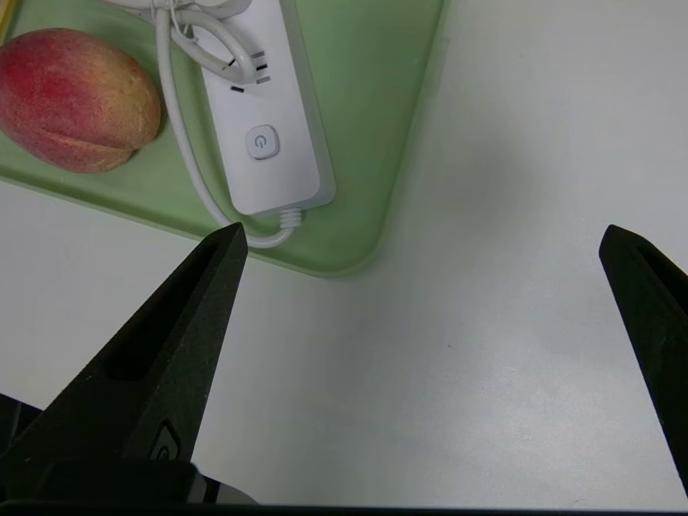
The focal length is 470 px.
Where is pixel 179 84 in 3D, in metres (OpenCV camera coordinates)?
(-0.096, -0.102, 0.282)

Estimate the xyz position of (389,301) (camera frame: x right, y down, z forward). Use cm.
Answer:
(2.6, 2.4, 25.6)

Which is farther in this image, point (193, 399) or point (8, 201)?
point (8, 201)

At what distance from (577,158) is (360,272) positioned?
0.13m

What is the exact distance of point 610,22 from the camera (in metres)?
0.22

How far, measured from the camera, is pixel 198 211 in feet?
0.93

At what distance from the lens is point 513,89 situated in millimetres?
234

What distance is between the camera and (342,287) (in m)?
0.26

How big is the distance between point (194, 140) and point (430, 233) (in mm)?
148

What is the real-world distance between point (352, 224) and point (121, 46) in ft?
0.59

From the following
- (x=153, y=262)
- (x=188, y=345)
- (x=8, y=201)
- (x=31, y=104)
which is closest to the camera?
(x=188, y=345)

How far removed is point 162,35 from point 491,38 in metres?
0.17

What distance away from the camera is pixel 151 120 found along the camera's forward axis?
0.868ft

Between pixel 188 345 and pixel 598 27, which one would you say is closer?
pixel 188 345

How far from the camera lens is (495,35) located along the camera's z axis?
23.5 cm

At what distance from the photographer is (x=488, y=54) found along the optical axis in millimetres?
236

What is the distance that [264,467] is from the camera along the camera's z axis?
0.28 m

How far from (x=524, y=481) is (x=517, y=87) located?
0.684 ft

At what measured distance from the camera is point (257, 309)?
0.909ft

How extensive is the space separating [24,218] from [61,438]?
310mm

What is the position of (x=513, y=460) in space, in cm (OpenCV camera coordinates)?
(9.1, 10.9, 24.2)

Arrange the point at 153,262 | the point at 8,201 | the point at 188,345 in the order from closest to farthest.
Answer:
the point at 188,345 → the point at 153,262 → the point at 8,201

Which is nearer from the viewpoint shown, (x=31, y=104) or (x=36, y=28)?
(x=31, y=104)
